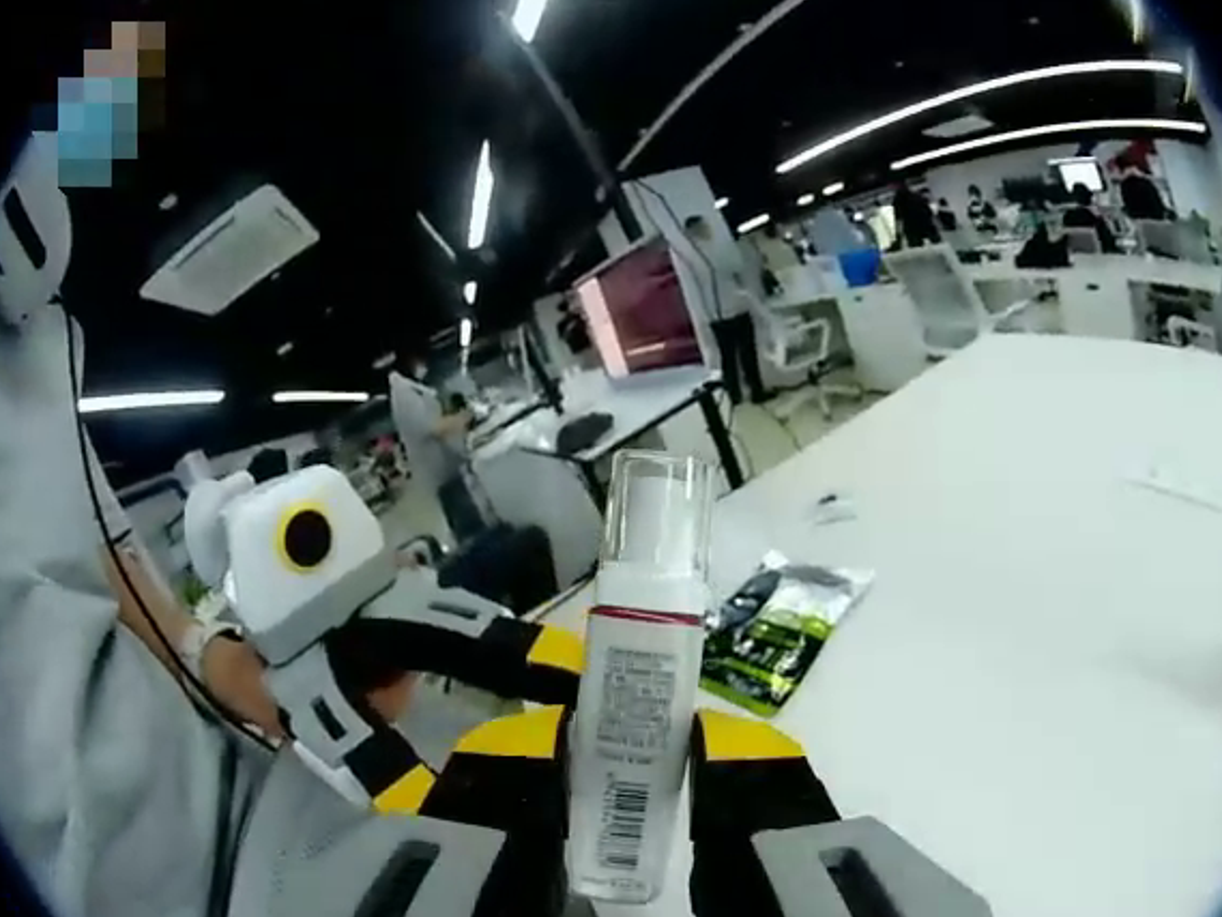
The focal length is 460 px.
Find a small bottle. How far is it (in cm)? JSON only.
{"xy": [645, 630], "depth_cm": 10.1}
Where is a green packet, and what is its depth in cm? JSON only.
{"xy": [774, 626], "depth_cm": 34.0}
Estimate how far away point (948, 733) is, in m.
0.188
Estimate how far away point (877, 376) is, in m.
2.426
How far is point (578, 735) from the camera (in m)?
0.097
